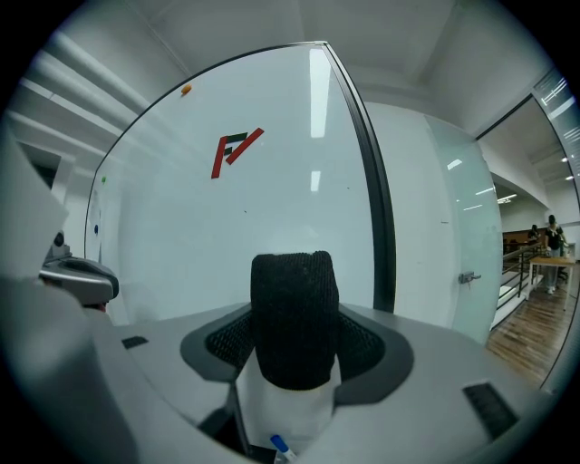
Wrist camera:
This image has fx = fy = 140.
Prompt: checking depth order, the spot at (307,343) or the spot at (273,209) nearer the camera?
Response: That would be the spot at (307,343).

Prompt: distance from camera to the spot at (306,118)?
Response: 12.4 centimetres.

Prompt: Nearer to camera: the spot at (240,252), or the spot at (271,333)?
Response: The spot at (271,333), by the look of it.

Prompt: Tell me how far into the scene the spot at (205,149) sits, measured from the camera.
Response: It's 14.0 centimetres away.

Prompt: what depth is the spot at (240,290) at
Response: Roughly 11.9 centimetres.

